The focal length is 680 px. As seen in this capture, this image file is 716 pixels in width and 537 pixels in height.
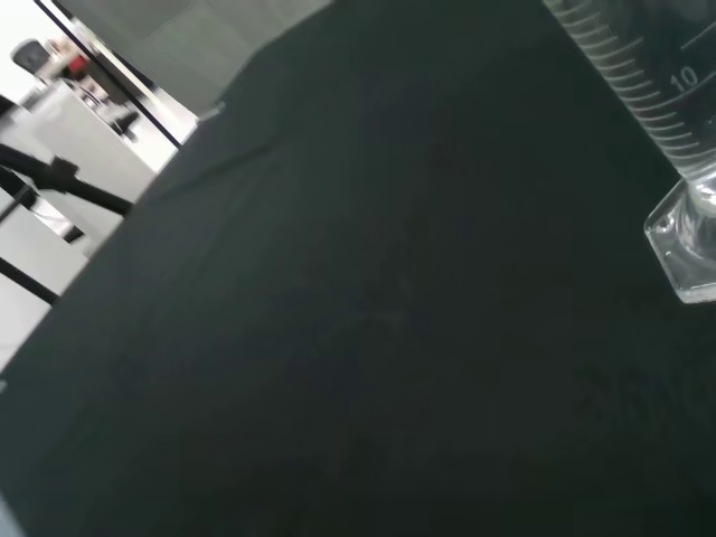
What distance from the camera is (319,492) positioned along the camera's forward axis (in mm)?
271

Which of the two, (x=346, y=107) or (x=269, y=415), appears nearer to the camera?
(x=269, y=415)

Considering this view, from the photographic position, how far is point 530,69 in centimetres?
40.8

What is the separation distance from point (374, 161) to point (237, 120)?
346 millimetres

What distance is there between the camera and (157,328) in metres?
0.487

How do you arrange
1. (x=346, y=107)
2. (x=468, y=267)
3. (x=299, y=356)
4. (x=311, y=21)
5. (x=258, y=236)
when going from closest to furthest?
(x=468, y=267), (x=299, y=356), (x=258, y=236), (x=346, y=107), (x=311, y=21)

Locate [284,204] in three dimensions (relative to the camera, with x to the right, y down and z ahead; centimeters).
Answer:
(-5.6, -4.8, 50.0)

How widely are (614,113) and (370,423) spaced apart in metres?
0.184

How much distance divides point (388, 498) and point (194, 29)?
176.4cm

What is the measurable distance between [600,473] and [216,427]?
205mm

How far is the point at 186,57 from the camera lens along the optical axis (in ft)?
5.883

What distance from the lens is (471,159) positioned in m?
0.378

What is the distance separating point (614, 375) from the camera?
0.225 meters

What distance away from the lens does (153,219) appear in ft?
2.247

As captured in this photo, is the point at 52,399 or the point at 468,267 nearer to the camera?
the point at 468,267

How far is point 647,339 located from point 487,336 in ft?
0.210

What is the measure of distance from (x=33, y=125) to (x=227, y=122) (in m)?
1.953

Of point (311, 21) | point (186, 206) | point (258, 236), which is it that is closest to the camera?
point (258, 236)

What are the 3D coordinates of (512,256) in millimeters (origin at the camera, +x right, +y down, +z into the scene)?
(66, -6, 298)

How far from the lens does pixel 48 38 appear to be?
6.082 m

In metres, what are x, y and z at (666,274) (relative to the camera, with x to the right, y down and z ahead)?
(0.104, 0.002, 0.234)

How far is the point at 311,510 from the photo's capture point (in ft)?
0.875
